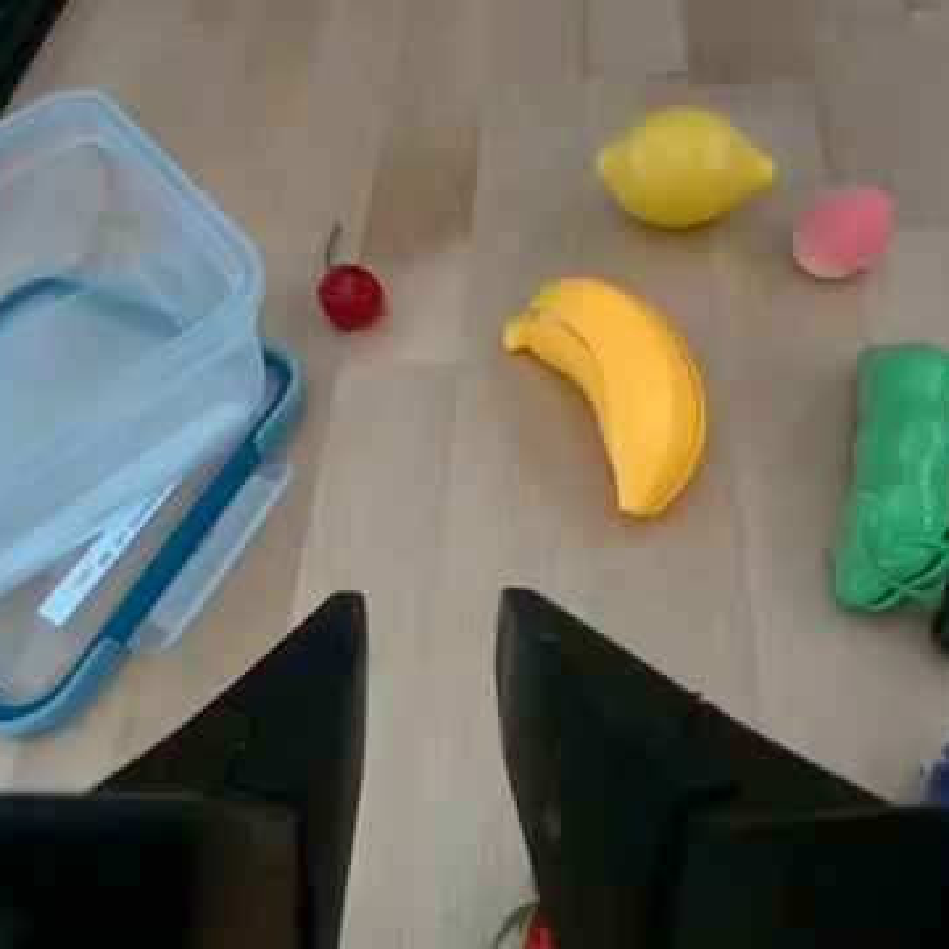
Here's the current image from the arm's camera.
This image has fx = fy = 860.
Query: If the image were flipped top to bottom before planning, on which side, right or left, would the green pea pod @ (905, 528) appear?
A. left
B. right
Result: B
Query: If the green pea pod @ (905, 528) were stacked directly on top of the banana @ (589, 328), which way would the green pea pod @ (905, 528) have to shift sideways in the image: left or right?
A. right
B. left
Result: B
